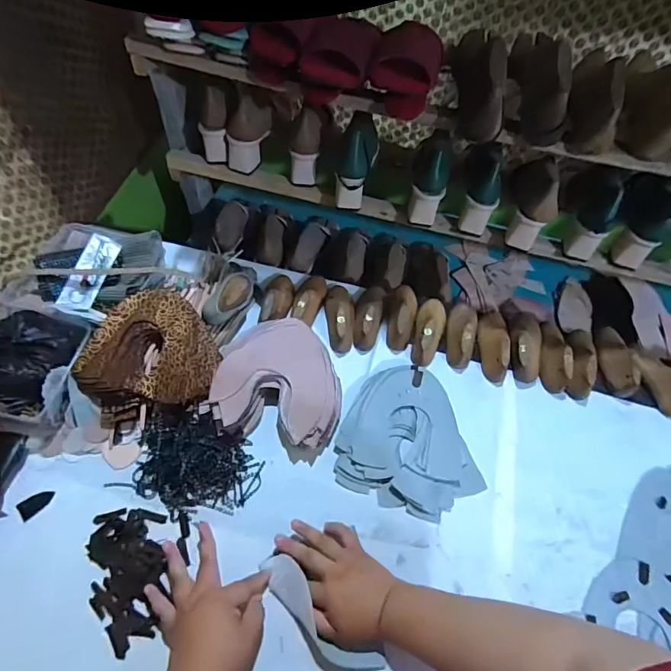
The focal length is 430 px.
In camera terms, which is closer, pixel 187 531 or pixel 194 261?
pixel 187 531

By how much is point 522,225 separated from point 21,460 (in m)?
0.850

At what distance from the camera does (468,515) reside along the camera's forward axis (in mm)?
598

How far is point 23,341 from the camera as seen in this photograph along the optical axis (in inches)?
24.03

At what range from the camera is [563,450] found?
657 millimetres

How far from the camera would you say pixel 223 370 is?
631 millimetres

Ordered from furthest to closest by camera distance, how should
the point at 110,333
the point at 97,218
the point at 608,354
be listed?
the point at 97,218 > the point at 608,354 > the point at 110,333

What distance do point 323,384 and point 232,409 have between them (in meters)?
0.136

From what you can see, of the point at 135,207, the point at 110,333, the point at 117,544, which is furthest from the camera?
the point at 135,207

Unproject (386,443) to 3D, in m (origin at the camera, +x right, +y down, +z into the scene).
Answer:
(0.076, 0.161, 0.636)

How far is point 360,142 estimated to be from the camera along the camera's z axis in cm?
68.0

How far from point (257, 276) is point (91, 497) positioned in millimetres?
436

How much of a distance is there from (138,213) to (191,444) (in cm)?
76.2

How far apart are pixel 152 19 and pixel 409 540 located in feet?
2.550

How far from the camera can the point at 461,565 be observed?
22.35 inches

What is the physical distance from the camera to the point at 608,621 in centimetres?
53.9

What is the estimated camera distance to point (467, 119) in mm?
583

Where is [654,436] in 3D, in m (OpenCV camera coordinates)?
(0.510, 0.161, 0.680)

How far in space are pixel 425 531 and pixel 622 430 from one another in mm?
369

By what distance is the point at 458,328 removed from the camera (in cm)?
70.9

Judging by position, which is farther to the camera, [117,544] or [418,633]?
[117,544]

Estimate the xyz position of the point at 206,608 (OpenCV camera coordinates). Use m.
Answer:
(-0.140, 0.295, 0.460)
